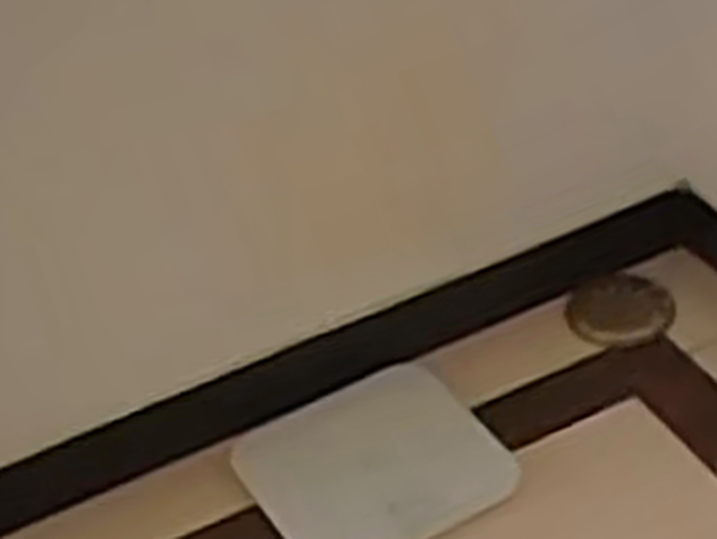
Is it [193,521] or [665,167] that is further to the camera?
[665,167]

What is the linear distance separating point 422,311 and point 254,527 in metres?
0.374

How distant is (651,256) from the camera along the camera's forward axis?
1.985m

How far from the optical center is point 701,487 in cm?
176.4

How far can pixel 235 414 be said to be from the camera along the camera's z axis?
1.811m

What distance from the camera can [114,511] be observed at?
1758 millimetres

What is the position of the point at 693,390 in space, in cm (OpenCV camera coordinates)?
(41.1, 14.8, 181.4)

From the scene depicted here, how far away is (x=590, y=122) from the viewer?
5.974ft

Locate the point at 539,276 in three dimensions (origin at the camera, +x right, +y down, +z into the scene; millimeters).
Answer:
(240, 9, 1978)

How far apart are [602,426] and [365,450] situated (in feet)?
0.945

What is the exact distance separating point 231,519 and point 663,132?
713mm

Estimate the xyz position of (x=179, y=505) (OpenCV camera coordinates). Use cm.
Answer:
(-20.8, 27.5, 176.4)

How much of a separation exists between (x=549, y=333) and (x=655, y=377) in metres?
0.192

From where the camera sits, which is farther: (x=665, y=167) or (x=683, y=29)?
(x=665, y=167)

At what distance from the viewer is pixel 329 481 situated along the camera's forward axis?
1781mm

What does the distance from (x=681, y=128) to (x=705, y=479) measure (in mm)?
443

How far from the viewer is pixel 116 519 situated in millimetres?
1754

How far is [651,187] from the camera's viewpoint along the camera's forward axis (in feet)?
6.407

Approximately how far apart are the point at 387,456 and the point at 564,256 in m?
0.383

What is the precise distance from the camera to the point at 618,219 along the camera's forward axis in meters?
1.986

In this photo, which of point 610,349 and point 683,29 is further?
point 610,349
